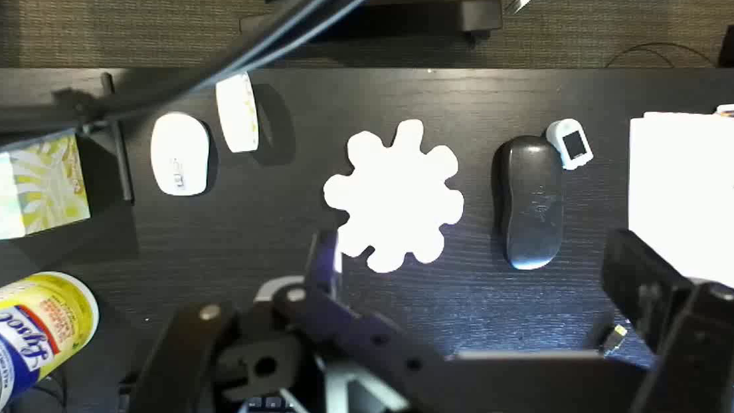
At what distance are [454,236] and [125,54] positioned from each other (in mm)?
1304

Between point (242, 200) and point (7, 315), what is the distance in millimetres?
257

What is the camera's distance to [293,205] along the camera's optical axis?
0.618m

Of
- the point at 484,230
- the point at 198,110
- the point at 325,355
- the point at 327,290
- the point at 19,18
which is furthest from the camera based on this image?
the point at 19,18

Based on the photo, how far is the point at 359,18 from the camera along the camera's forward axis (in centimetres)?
141.9

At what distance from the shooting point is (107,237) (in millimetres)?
607

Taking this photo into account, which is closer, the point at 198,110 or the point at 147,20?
the point at 198,110

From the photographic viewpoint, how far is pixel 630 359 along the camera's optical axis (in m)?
0.673

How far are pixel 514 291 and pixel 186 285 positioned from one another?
42.7cm

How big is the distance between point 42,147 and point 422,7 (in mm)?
1147

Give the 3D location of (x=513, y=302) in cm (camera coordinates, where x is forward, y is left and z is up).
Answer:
(65.5, -19.8, -13.0)

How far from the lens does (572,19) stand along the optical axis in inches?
61.25

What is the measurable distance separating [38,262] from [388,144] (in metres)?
0.449

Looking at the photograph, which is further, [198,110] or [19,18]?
[19,18]

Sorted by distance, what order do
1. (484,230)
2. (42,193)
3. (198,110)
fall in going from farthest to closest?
(484,230), (198,110), (42,193)

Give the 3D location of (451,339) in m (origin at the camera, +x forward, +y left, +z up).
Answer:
(0.654, -0.114, -0.179)

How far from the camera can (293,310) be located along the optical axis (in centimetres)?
11.1

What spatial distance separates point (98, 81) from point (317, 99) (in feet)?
0.837

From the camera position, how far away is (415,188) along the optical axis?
0.618 meters

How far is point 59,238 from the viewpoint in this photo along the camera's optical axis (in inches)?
23.78

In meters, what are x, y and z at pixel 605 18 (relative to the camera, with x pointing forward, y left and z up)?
(1.562, -0.779, 0.613)

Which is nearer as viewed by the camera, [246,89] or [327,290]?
[327,290]

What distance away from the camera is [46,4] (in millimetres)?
1473
